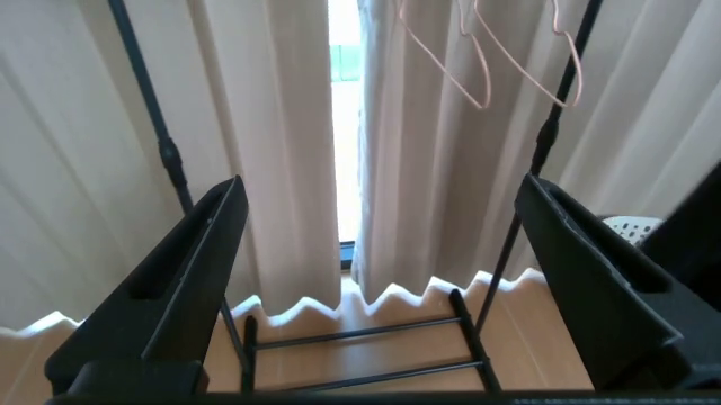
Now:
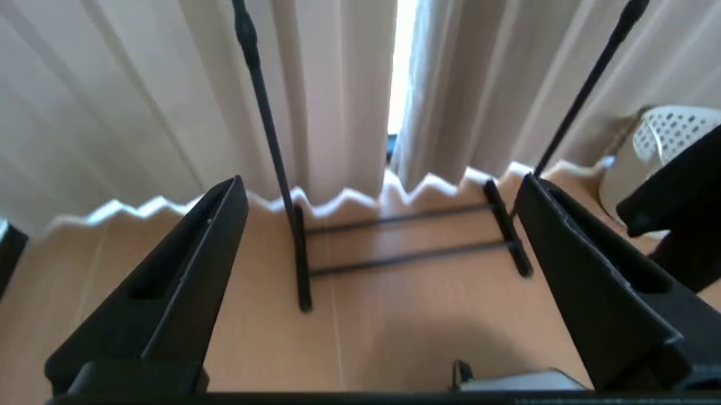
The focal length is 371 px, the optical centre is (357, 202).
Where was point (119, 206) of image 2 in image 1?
[62, 318]
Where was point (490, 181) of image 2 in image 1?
[456, 291]
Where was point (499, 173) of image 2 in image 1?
[464, 283]
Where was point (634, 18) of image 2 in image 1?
[551, 142]
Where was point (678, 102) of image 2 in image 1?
[629, 214]
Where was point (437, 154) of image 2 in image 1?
[397, 263]
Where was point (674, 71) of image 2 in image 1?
[617, 184]
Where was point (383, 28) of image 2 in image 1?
[324, 147]
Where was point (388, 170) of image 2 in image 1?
[347, 278]
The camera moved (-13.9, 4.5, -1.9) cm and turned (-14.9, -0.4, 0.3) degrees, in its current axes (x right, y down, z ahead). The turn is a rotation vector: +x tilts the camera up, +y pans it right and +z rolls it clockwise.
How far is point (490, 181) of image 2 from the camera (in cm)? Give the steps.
Same point in image 1: (456, 291)
Lens distortion: small
Without the rotation = (456, 291) rotated by (14.9, 0.4, -0.3) degrees = (456, 192)
Shift in x = 456 - 490 = -34 px
Pixels from centre = 456 - 357 = 99 px
Depth = (focal length · move right - pixels from centre · move ahead) / shift = (371 · (-13.9) - 99 · (-1.9)) / (-34) = (-5156.9 - (-188.1)) / (-34) = -4968.8 / (-34) = 146.1 cm
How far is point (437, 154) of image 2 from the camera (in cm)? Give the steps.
Same point in image 1: (397, 263)
Lens distortion: small
Without the rotation = (397, 263) rotated by (14.9, 0.4, -0.3) degrees = (399, 166)
Shift in x = 399 - 437 = -38 px
Pixels from centre = 399 - 357 = 42 px
Depth = (focal length · move right - pixels from centre · move ahead) / shift = (371 · (-13.9) - 42 · (-1.9)) / (-38) = (-5156.9 - (-79.8)) / (-38) = -5077.1 / (-38) = 133.6 cm
